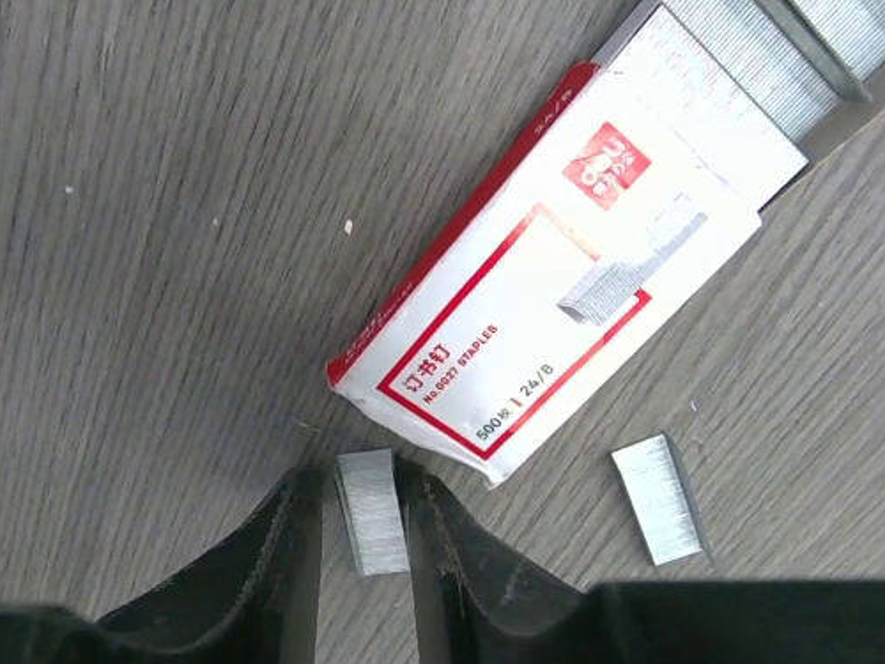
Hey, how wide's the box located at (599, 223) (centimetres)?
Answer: Around 4.0 cm
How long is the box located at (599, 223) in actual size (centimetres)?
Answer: Around 6.7 cm
